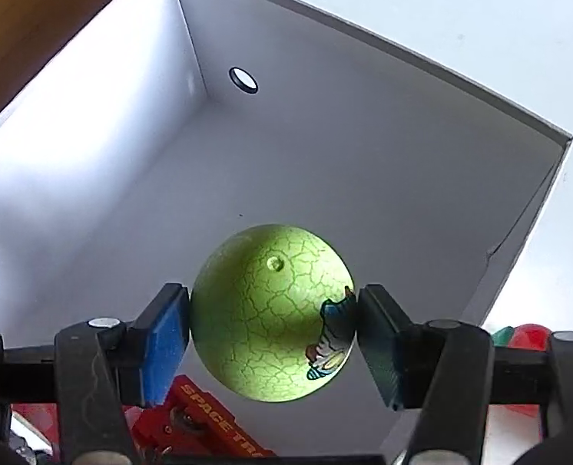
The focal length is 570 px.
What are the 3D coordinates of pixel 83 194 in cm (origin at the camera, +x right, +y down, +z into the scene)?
(-10.8, -1.9, 29.1)

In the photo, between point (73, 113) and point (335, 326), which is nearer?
point (335, 326)

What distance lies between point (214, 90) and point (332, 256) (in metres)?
0.222

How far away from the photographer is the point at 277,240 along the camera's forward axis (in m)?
0.128

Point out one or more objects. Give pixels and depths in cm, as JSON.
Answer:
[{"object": "green cracked-pattern egg", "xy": [272, 313], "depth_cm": 12.2}, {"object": "red toy", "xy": [218, 419], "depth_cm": 24.0}]

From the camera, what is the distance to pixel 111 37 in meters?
0.244

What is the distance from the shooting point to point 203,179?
1.064 feet

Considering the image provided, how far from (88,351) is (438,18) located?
13.83 inches

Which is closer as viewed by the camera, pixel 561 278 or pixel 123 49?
pixel 123 49

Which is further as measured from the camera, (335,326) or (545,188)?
(545,188)

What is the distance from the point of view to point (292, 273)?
0.124 metres

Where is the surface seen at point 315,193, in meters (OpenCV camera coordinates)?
(0.016, -0.021, 0.314)

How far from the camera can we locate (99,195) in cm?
30.3

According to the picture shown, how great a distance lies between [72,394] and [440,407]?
0.163 feet

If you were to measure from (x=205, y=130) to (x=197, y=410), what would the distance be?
0.553 feet

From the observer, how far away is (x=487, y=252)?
0.939 ft

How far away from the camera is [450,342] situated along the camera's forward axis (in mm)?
92

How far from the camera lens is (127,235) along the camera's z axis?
315 millimetres
